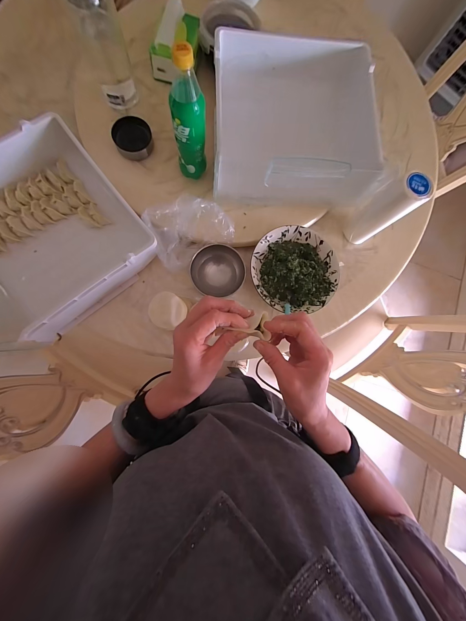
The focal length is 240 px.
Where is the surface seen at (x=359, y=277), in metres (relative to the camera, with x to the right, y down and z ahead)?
(0.330, -0.085, 0.620)

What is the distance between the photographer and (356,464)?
286 mm

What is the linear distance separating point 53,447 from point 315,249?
2.382 feet

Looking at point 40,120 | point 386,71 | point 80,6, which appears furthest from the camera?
point 386,71

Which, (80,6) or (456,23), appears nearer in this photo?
(80,6)

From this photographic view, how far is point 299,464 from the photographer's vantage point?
0.788ft

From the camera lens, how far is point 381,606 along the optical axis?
15.7cm

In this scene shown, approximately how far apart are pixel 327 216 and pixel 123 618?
730 mm

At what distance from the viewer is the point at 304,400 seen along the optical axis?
0.847 ft

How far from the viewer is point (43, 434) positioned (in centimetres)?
50.5

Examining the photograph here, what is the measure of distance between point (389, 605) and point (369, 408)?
540mm

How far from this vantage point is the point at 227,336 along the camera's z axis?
270 mm

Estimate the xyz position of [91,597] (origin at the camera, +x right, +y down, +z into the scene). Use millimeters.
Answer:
(-91, 183, 152)

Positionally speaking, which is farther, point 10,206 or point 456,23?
point 456,23

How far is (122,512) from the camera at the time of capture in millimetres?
194

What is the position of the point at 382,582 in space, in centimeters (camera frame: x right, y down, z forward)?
(10.7, 19.5, 17.1)

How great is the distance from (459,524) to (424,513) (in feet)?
0.402

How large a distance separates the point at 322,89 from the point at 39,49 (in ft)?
2.379

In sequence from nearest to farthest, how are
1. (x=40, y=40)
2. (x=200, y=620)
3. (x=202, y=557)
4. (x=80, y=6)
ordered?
1. (x=200, y=620)
2. (x=202, y=557)
3. (x=80, y=6)
4. (x=40, y=40)

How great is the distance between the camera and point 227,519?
18.7 centimetres

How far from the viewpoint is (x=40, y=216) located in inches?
21.28

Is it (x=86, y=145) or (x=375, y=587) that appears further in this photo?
(x=86, y=145)

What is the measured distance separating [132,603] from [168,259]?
482 mm
